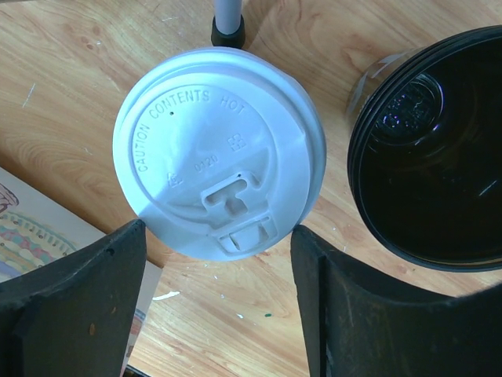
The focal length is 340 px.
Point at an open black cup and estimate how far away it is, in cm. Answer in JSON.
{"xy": [460, 149], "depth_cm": 18.1}
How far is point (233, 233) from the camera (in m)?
0.141
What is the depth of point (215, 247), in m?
0.145
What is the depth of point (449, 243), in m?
0.140
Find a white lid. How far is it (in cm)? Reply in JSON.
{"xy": [220, 153], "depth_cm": 12.9}
